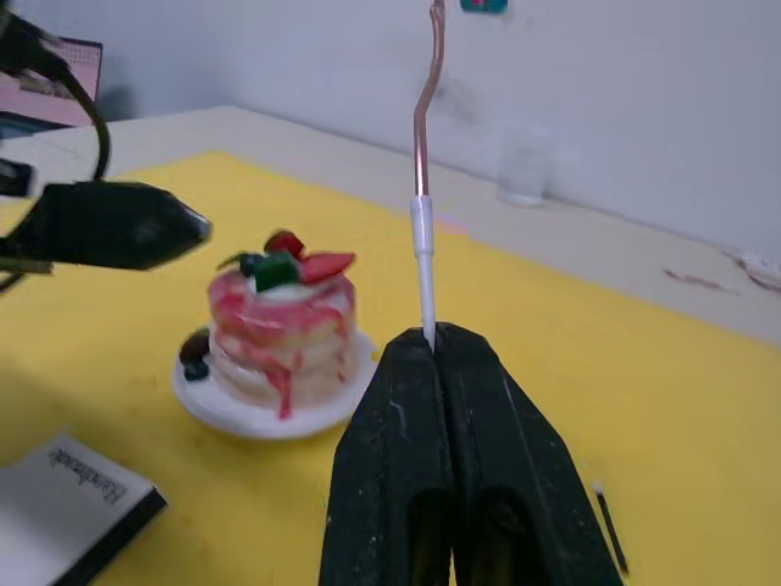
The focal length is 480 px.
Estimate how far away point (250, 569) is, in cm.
19.9
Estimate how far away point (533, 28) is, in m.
0.66
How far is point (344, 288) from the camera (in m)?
0.26
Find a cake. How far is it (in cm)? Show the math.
Location: (283, 305)
Edges: (280, 232), (284, 418)
Span in pixels = sqrt((284 - 280)^2 + (418 - 232)^2) = 186 px
True span ≈ 10.2 cm
Depth = focal length * true span / span in pixels = 480 * 10.2 / 186 = 26.3 cm
